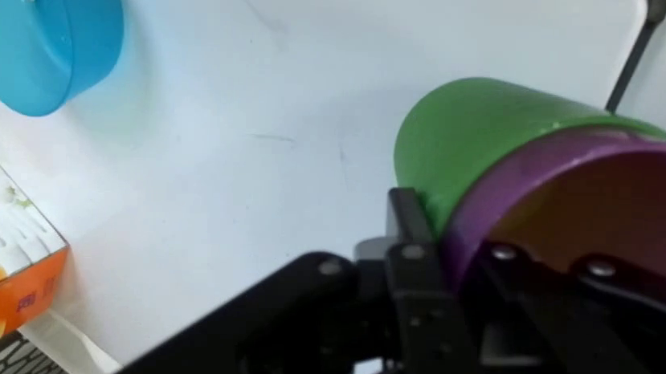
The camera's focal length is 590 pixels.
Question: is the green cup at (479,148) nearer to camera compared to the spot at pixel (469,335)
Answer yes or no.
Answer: no

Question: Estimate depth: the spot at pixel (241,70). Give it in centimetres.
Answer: 30.1 centimetres

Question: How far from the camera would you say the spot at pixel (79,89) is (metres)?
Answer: 0.336 metres

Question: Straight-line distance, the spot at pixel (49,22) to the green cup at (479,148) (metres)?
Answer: 0.331 metres

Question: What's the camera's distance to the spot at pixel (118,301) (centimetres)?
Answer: 47.3 centimetres

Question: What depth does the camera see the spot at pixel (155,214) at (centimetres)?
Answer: 39.4 centimetres

